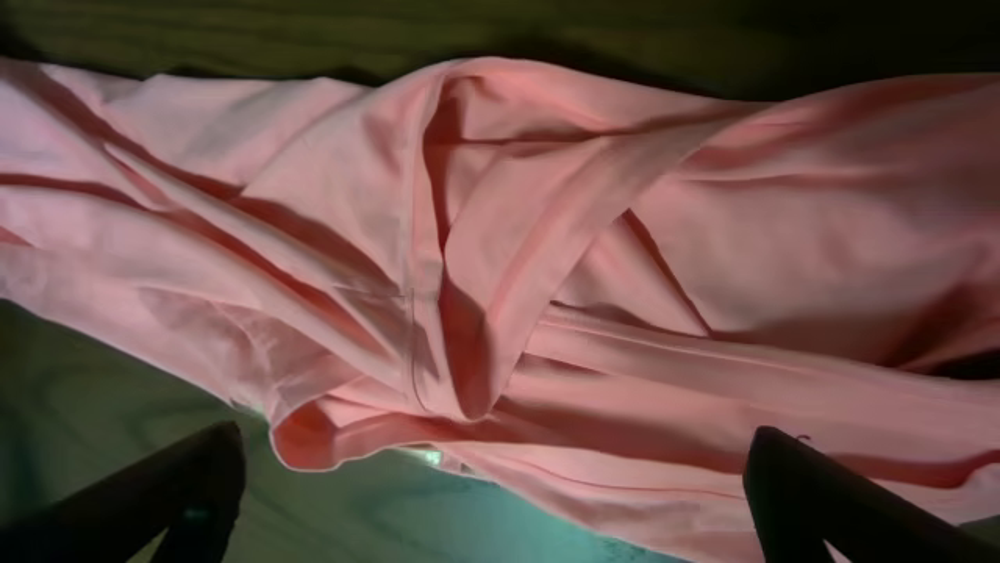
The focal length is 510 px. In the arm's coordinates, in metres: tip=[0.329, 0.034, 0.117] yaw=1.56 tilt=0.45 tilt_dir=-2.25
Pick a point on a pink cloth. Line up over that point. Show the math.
Pink cloth: at (553, 271)
Where the gripper would land: (598, 326)
Error right in the picture ≈ -0.019 m
Error up in the picture ≈ 0.021 m
Picture right, in the arm's axes = (cos(yaw), sin(yaw)) = (cos(1.56), sin(1.56)) = (0.011, 1.000)
Picture up, in the arm's axes = (-sin(yaw), cos(yaw)) = (-1.000, 0.011)
Move = error right × picture right + error up × picture up = -0.019 × (0.011, 1.000) + 0.021 × (-1.000, 0.011) = (-0.021, -0.019) m
New position = tip + move = (0.329, 0.034) + (-0.021, -0.019) = (0.308, 0.015) m
Distance to move = √((-0.021)² + (-0.019)²) = 0.028 m
Lined up to begin with (within 0.02 m)? 0.028 ≥ 0.02, so no
